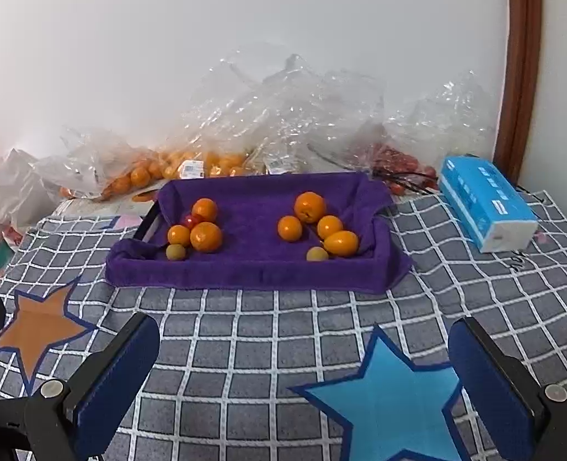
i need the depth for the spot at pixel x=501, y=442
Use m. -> That's 0.063 m.
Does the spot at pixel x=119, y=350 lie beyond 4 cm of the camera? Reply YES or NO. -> YES
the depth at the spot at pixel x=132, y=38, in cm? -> I'd estimate 54.3 cm.
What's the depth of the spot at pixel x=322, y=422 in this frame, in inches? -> The spot at pixel x=322, y=422 sits about 9.9 in away.
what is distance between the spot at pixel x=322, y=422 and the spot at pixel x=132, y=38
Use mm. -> Somewhere around 693 mm.
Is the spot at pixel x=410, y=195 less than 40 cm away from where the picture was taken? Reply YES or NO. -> NO
